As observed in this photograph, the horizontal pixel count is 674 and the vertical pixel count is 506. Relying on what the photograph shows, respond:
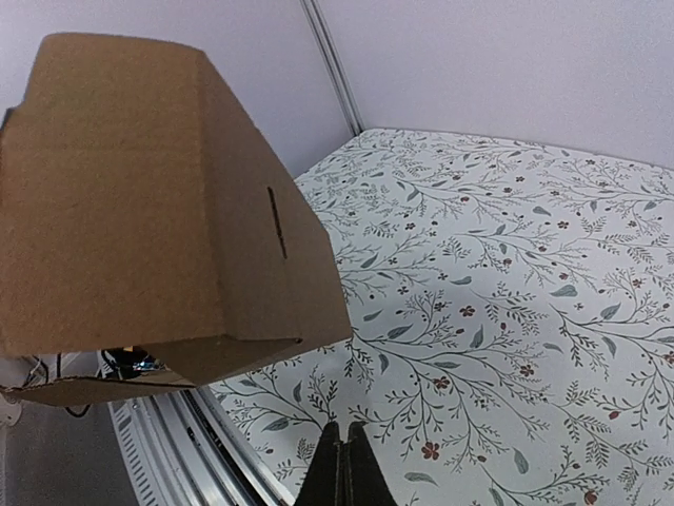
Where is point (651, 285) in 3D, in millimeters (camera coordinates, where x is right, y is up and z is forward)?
(366, -40, 308)

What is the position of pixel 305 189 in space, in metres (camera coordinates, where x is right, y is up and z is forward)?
(-0.072, 0.137, 0.793)

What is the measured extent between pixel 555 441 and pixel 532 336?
11.9 centimetres

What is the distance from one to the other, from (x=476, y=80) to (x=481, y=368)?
1.866 feet

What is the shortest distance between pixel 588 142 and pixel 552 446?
0.55m

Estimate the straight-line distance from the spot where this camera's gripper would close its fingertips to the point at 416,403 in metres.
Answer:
0.27

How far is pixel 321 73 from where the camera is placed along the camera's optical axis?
0.88 meters

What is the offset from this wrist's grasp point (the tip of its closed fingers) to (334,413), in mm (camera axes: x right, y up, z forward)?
(-5, -119, 261)

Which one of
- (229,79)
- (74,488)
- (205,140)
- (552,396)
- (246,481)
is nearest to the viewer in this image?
(205,140)

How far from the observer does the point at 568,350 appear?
30.5 cm

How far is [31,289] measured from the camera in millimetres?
50

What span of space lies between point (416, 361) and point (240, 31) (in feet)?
2.54

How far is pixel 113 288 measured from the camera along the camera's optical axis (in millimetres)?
60

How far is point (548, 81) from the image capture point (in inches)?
20.62

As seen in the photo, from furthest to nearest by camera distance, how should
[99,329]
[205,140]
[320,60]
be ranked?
[320,60]
[205,140]
[99,329]

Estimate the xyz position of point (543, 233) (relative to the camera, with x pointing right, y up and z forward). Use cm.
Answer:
(28.2, 2.4, 43.9)

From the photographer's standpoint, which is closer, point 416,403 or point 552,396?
point 552,396

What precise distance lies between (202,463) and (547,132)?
2.545 ft

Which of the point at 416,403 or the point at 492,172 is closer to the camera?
the point at 416,403

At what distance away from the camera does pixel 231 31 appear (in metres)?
0.69

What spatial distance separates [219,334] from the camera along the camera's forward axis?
0.232ft

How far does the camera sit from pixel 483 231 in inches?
19.21

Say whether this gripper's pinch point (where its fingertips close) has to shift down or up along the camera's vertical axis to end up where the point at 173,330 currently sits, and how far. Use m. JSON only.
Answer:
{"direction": "up", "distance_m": 0.037}

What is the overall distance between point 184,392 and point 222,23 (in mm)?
744

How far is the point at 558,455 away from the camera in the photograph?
0.23m

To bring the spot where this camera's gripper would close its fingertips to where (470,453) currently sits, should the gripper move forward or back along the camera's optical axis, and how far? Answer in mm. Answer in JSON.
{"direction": "forward", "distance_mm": 179}

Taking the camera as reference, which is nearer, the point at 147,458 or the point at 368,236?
the point at 147,458
